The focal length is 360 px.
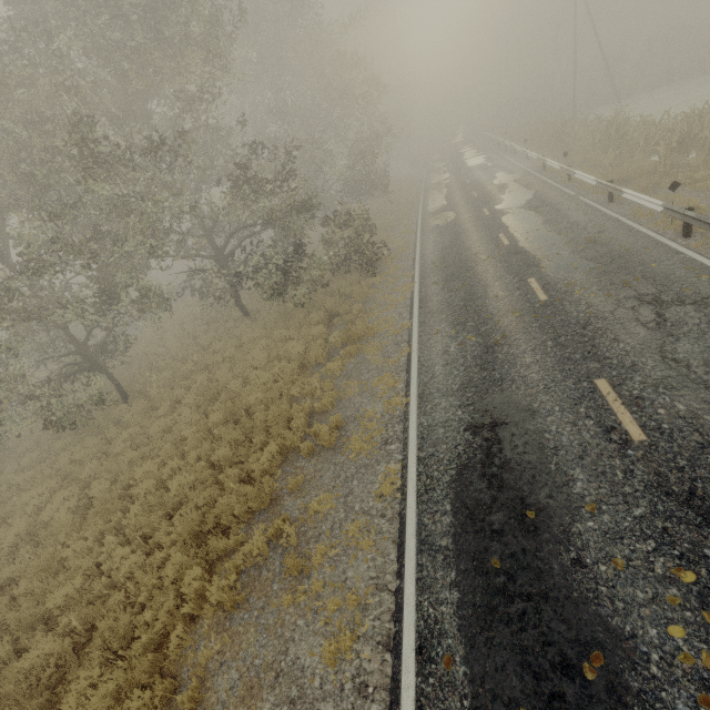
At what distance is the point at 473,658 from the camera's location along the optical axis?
410 centimetres

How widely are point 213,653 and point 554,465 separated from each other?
601cm

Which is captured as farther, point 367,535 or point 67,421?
point 67,421

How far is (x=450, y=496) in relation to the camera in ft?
19.4

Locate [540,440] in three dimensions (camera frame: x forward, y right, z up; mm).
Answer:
(6066, 3175, -1469)

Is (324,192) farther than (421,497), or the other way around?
(324,192)

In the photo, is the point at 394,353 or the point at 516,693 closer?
the point at 516,693

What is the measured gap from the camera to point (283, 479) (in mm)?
7996

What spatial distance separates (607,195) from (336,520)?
1691 centimetres

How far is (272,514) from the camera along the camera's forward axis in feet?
23.9

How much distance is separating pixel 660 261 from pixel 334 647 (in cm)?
1137

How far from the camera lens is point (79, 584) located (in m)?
7.23

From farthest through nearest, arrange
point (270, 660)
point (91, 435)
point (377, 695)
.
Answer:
point (91, 435)
point (270, 660)
point (377, 695)

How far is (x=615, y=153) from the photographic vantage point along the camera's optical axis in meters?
18.2

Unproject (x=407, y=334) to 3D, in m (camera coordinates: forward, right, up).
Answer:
(11.30, 1.68, 0.65)

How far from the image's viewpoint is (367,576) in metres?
5.52

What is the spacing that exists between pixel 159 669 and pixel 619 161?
81.5ft

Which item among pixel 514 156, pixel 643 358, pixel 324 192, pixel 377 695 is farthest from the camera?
pixel 514 156

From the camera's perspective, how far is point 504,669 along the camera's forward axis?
12.8ft

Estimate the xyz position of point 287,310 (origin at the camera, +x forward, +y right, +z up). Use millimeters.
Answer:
(17500, -3309, 2215)

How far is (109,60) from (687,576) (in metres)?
17.7

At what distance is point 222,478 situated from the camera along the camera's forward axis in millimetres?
8852
